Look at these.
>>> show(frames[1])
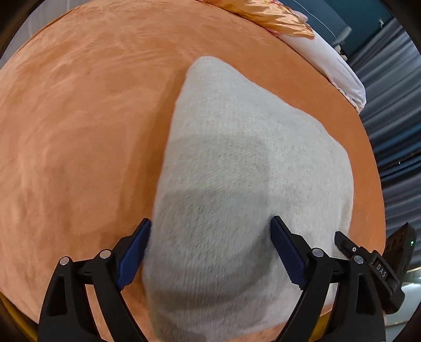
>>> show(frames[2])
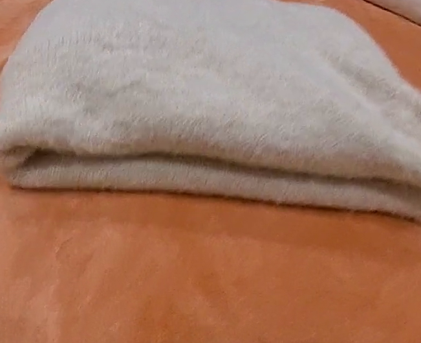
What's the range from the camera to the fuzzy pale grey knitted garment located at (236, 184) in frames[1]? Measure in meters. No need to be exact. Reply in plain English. The fuzzy pale grey knitted garment located at (236, 184) in frames[1] lies at roughly 0.11 metres from the camera.
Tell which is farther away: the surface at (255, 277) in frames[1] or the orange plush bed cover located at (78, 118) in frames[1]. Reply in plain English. In terms of distance to the camera, between the surface at (255, 277) in frames[1] and the orange plush bed cover located at (78, 118) in frames[1] the larger belongs to the orange plush bed cover located at (78, 118) in frames[1].
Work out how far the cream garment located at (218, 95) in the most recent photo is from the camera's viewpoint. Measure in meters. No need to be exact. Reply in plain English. Seen from the camera, the cream garment located at (218, 95) in the most recent photo lies at a depth of 0.18 metres.
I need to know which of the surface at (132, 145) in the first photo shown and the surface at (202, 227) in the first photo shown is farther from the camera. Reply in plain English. For the surface at (132, 145) in the first photo shown versus the surface at (202, 227) in the first photo shown, the deeper object is the surface at (132, 145) in the first photo shown.
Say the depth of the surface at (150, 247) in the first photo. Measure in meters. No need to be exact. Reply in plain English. The distance between the lens and the surface at (150, 247) in the first photo is 0.09 metres.
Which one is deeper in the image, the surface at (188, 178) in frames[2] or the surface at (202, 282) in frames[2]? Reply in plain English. Looking at the surface at (202, 282) in frames[2] and the surface at (188, 178) in frames[2], the one further back is the surface at (188, 178) in frames[2].
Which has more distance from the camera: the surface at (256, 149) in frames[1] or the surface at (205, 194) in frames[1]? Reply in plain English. Out of the surface at (205, 194) in frames[1] and the surface at (256, 149) in frames[1], the one further from the camera is the surface at (256, 149) in frames[1].
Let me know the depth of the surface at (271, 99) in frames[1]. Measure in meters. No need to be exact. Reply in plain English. The range from the camera to the surface at (271, 99) in frames[1] is 0.17 metres.
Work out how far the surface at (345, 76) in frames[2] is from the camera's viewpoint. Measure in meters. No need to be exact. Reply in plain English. The estimated depth of the surface at (345, 76) in frames[2] from the camera is 0.23 metres.
